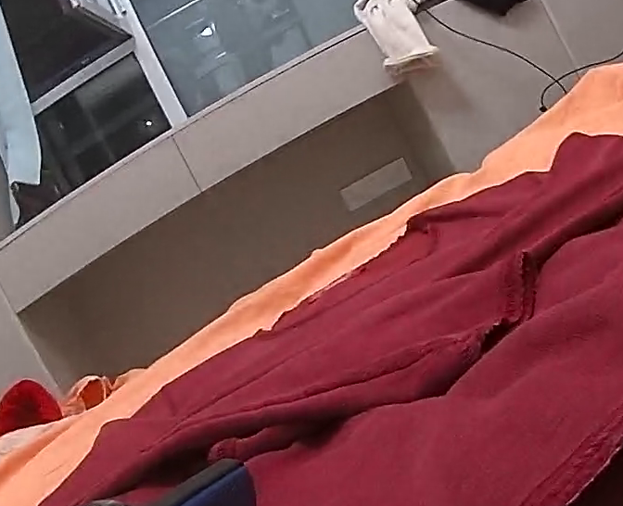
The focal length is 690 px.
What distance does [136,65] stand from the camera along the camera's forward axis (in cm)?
261.4

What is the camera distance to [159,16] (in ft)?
8.784

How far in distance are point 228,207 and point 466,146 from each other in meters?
0.916

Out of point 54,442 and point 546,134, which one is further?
point 546,134

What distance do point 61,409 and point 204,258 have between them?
1.124 metres

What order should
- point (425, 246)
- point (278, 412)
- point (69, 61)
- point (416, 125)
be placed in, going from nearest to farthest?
point (278, 412) < point (425, 246) < point (416, 125) < point (69, 61)

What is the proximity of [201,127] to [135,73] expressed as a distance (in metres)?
0.888

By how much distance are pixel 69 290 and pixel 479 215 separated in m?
2.126

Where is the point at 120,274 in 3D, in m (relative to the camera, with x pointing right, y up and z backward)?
(-0.705, -0.070, -2.460)

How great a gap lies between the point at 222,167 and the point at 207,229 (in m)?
0.553

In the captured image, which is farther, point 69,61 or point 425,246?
point 69,61

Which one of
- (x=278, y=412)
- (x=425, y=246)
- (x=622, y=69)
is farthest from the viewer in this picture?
(x=622, y=69)

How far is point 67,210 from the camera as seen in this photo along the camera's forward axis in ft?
6.418

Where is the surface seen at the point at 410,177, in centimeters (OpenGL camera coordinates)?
(34.8, 27.1, -244.6)

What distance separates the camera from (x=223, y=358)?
575 millimetres

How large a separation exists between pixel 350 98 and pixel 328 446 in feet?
5.718

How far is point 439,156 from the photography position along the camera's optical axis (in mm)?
2073

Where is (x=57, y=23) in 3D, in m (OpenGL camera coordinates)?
(-1.072, 0.918, -2.574)

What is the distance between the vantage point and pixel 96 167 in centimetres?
268.6

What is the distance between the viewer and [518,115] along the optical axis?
1.907 m

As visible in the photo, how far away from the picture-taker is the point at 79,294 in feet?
8.091

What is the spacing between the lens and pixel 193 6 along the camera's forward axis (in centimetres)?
268.8

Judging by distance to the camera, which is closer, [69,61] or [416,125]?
[416,125]
